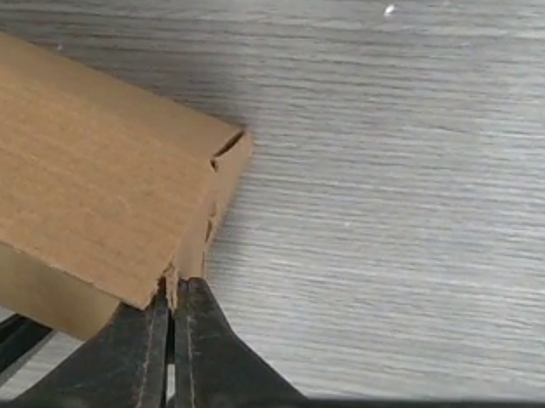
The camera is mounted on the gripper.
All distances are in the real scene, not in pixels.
The straight-line distance between the point at (460, 170) and the point at (388, 354) is 7.3 centimeters.
The straight-line distance between the point at (35, 283) and the point at (512, 265) is 16.3 centimeters.
Measured from the camera, the farther of the point at (35, 283) and the point at (430, 380) is the point at (430, 380).
Of the point at (62, 225) and the point at (388, 354), the camera is farther from the point at (388, 354).
The distance between the lens and the point at (264, 232) is 24.9 centimeters.
The distance between the camera and the point at (460, 170) comes out to 23.9 centimeters.
